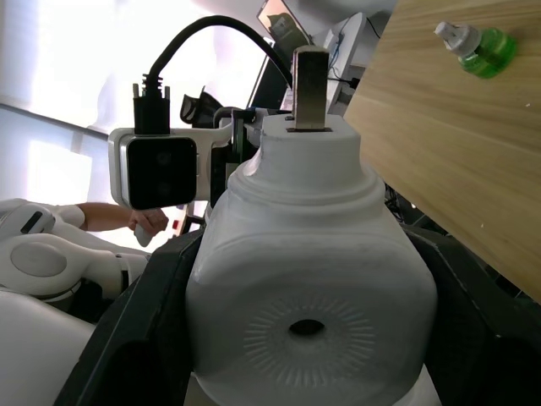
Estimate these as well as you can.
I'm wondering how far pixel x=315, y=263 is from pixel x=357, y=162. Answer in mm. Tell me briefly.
The distance of pixel x=357, y=162 from pixel x=315, y=263 is about 25 mm.
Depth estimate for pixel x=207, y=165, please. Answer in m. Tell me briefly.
Pixel x=207, y=165 appears at a camera distance of 0.207 m.
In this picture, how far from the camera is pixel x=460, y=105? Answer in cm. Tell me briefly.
The distance from the camera to pixel x=460, y=105 is 37.8 cm.
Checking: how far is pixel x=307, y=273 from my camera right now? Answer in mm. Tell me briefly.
From the viewpoint of this photo, pixel x=307, y=273 is 65 mm away.
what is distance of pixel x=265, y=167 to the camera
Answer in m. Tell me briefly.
The distance between the lens and pixel x=265, y=167 is 0.072 m.
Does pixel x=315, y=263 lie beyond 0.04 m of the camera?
Yes
